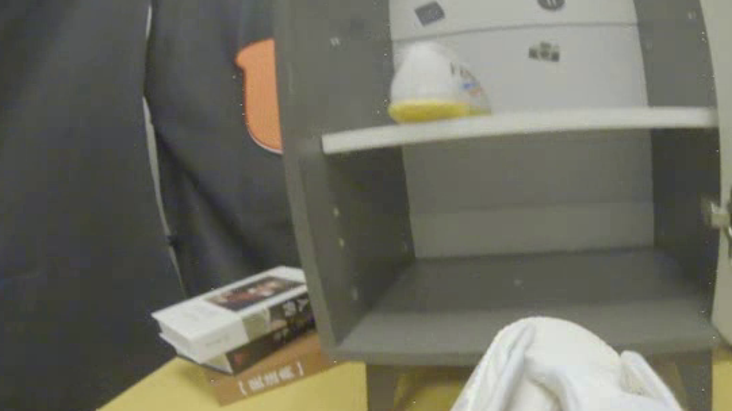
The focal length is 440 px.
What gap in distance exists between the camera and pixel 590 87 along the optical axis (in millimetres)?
519

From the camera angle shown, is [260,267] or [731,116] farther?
[260,267]

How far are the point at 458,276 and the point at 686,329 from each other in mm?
285

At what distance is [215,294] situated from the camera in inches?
25.68

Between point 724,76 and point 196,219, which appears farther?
point 196,219

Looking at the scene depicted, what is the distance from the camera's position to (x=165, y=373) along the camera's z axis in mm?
611

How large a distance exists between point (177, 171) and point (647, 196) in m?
1.013

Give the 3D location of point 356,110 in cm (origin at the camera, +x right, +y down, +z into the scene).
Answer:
(-1.4, -12.2, 48.1)

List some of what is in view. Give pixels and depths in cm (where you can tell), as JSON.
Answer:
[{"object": "grey shoe cabinet", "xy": [351, 111], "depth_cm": 46.9}, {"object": "black cloth wall", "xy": [11, 192]}, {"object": "light-coloured shelf", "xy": [527, 125], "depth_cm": 33.0}, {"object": "white slipper", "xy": [575, 402]}]

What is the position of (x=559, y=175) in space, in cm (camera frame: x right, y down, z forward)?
(25.4, -5.1, 54.0)

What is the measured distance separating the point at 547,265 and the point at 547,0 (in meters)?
0.435

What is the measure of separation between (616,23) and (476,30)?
20.1 centimetres

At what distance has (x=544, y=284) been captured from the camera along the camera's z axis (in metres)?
0.446

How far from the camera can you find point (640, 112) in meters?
0.292

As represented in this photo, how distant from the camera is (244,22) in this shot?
93.5 centimetres

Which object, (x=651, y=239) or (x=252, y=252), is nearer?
(x=651, y=239)

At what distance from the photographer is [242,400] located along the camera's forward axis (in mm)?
510

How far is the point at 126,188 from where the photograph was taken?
92.4 cm
